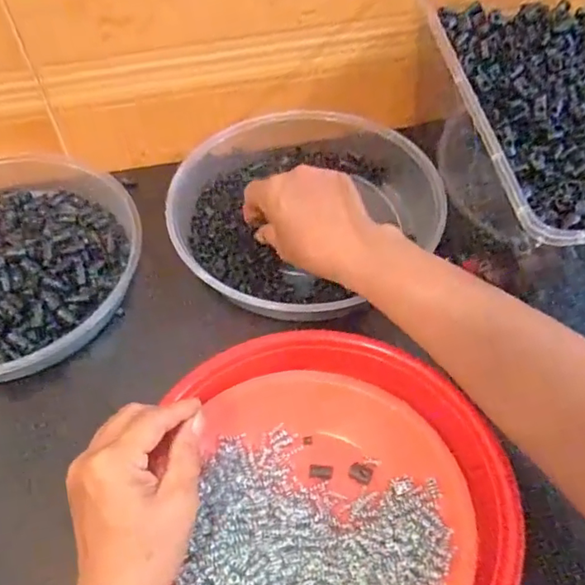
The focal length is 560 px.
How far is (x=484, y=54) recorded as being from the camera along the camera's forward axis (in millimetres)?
471

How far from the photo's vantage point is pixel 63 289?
1.428 ft

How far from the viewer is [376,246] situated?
0.376 meters

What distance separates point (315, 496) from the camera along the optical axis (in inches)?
13.79

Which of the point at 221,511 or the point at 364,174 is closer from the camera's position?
the point at 221,511

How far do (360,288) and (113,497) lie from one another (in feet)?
0.663

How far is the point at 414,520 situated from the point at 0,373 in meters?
0.309

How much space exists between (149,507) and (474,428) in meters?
0.211

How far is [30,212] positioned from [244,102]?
0.735ft

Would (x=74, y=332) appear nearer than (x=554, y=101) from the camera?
Yes

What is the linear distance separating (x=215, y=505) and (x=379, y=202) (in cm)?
32.3

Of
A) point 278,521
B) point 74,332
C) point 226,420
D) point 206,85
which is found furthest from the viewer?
point 206,85

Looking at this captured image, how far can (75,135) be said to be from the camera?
1.704 ft

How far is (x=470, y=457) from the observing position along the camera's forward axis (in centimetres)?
35.1

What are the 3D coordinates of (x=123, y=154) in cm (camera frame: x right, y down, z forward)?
(-16.1, -12.9, 54.2)

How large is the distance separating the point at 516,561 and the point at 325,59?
436 millimetres

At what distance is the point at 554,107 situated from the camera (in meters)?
0.474

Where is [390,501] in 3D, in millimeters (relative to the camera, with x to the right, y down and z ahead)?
(62, 133, 343)

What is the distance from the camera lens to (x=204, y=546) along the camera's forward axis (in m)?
0.317

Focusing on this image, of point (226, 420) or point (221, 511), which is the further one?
point (226, 420)

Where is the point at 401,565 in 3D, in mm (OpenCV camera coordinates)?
(64, 160, 312)

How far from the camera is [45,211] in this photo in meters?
0.514

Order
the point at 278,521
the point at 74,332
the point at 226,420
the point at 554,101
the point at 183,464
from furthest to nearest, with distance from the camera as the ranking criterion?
the point at 554,101 > the point at 74,332 > the point at 226,420 > the point at 278,521 > the point at 183,464
